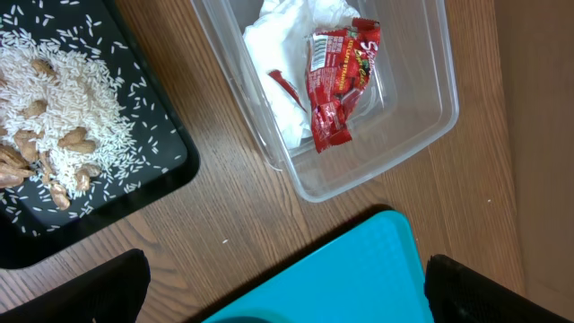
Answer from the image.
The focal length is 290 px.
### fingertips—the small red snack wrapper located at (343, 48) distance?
Distance is 227mm.

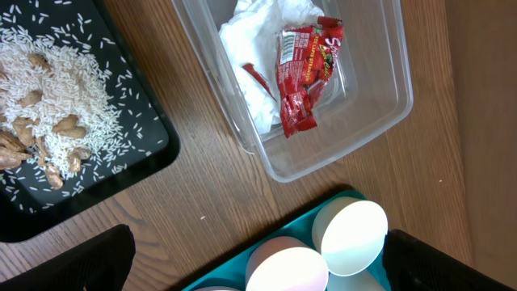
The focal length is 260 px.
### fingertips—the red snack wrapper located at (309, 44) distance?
Distance is 231mm.

